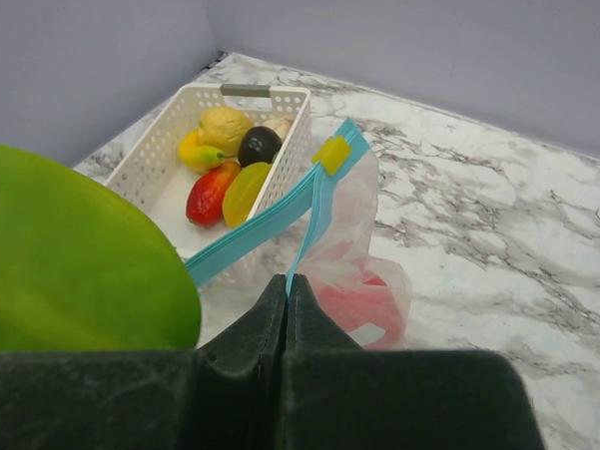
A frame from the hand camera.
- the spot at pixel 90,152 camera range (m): 0.716
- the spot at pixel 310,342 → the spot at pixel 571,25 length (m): 0.523
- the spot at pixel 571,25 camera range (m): 0.432
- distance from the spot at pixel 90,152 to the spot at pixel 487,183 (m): 0.664
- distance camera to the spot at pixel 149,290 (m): 0.101
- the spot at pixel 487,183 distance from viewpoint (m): 0.502
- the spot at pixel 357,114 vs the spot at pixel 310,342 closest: spot at pixel 310,342
